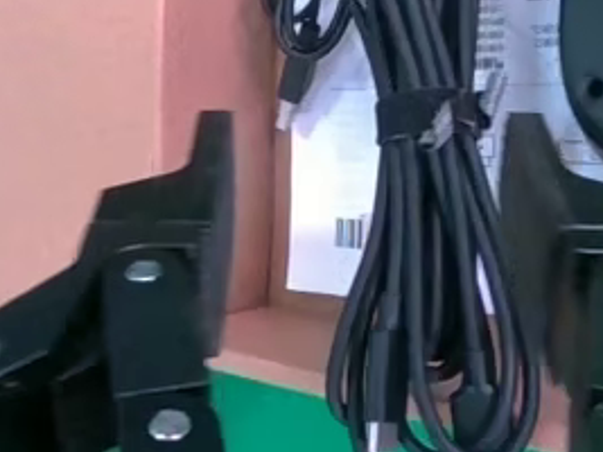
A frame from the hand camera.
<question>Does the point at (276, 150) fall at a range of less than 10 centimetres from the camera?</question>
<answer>no</answer>
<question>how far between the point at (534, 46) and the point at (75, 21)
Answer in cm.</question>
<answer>12.9 centimetres</answer>
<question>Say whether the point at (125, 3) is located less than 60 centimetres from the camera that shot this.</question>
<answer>yes</answer>
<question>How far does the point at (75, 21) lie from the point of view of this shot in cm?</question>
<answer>27.9 centimetres</answer>
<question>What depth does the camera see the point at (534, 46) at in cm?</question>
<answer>25.5 centimetres</answer>
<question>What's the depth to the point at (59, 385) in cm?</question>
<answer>11.2 centimetres</answer>
